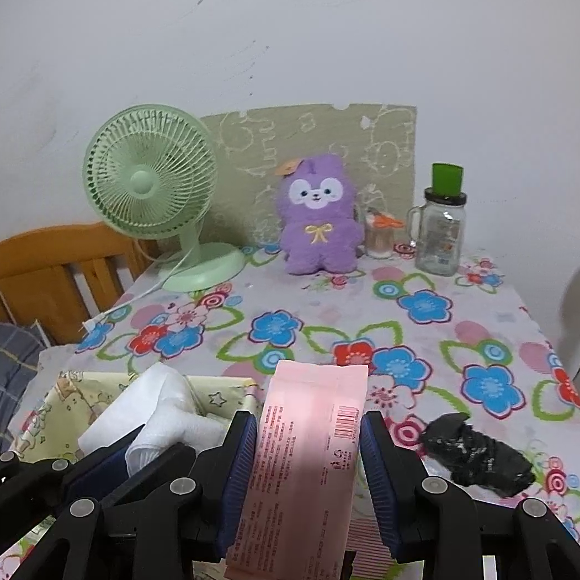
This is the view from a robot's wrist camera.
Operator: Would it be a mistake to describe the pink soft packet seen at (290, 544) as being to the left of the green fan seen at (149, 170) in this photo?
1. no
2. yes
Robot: 2.
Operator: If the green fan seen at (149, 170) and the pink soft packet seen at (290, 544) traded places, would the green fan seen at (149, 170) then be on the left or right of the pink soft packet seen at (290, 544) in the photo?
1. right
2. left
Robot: 1.
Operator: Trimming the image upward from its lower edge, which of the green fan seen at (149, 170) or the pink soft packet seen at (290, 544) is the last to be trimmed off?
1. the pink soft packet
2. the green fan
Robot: 2.
